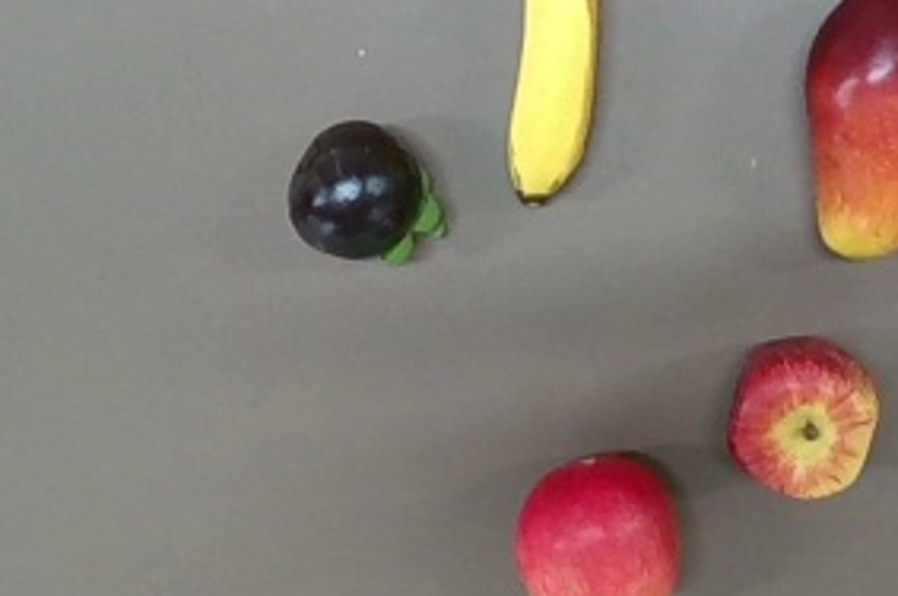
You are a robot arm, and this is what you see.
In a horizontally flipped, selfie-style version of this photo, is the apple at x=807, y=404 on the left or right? left
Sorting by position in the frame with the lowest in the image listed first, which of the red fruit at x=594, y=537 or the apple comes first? the red fruit
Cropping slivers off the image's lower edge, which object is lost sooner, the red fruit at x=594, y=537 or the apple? the red fruit
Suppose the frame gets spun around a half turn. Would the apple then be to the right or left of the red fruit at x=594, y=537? left
